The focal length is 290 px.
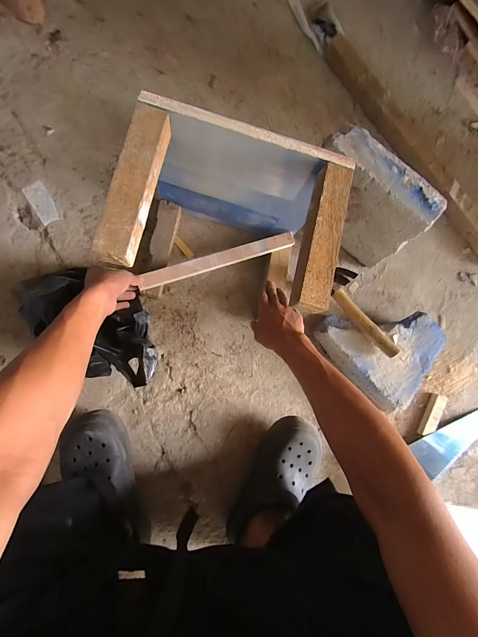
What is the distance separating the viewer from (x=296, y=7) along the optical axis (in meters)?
0.733

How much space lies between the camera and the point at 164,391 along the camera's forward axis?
22.82 inches

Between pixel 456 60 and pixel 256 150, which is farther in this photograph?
pixel 456 60

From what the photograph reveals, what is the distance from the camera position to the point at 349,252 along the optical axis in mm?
670

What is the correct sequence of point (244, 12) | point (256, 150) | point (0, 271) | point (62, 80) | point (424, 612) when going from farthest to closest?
point (244, 12)
point (62, 80)
point (0, 271)
point (256, 150)
point (424, 612)

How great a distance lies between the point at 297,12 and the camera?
727 mm

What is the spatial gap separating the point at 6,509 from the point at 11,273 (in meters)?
0.498

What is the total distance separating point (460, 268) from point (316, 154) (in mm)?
583

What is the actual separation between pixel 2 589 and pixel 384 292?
2.513ft

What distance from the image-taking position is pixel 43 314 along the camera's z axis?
393 mm

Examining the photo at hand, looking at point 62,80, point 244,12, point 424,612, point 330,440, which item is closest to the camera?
point 424,612

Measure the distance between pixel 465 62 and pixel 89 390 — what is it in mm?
1282

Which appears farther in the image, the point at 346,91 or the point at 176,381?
the point at 346,91

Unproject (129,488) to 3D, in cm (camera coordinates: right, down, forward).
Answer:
(-18.4, 28.4, 47.7)

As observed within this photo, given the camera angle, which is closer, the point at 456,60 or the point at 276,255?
the point at 276,255

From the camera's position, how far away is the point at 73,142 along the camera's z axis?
1.968 ft

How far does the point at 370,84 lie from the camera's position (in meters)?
0.695

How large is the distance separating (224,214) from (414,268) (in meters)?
0.495

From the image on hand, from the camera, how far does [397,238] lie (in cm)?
54.4

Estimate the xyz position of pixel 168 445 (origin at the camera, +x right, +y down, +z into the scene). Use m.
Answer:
(-0.141, 0.254, 0.569)

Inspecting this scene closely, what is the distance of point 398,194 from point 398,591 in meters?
0.516

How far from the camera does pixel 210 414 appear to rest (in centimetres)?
59.0

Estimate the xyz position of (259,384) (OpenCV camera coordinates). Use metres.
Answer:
(0.044, 0.142, 0.615)
